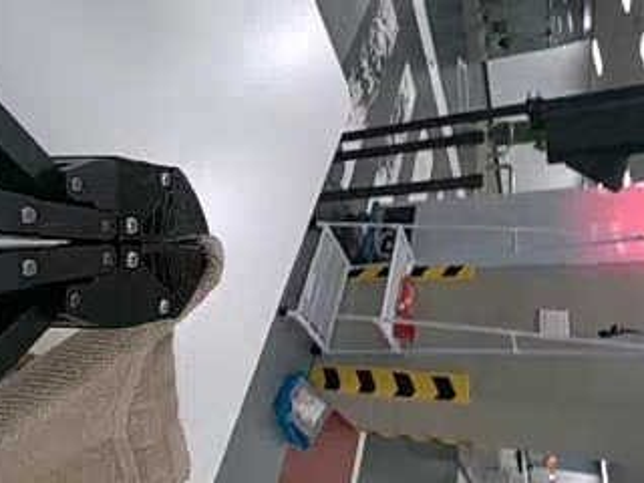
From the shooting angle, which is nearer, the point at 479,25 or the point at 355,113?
the point at 355,113

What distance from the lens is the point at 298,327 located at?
2207mm

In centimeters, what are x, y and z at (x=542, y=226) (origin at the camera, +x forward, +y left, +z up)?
(232.0, -121.7, 8.3)

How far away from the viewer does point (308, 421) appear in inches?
78.21

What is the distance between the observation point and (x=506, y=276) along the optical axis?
7.133ft

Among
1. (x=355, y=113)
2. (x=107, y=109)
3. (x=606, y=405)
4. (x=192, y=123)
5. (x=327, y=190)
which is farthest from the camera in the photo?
(x=355, y=113)

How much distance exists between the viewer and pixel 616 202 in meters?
2.239

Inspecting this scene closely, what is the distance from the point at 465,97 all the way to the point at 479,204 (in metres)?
5.074

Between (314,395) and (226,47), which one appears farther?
(314,395)

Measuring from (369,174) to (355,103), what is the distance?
49.5cm

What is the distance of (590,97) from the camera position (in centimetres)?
168.6

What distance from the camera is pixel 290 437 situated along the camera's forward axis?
2.016m

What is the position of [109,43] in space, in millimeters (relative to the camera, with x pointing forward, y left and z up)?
(362, 170, 160)

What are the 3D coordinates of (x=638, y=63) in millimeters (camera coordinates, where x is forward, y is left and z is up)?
(5393, -4172, 2348)

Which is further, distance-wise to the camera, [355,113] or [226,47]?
[355,113]

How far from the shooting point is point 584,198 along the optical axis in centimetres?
233.3

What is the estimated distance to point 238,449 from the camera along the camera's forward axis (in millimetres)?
1729

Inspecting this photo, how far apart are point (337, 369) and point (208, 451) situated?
1.841 meters

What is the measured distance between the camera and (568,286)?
6.560 feet

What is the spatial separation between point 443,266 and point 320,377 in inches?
34.66

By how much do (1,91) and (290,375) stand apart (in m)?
1.927

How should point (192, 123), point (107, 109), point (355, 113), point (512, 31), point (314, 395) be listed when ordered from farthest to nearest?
1. point (512, 31)
2. point (355, 113)
3. point (314, 395)
4. point (192, 123)
5. point (107, 109)

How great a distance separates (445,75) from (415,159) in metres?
2.057
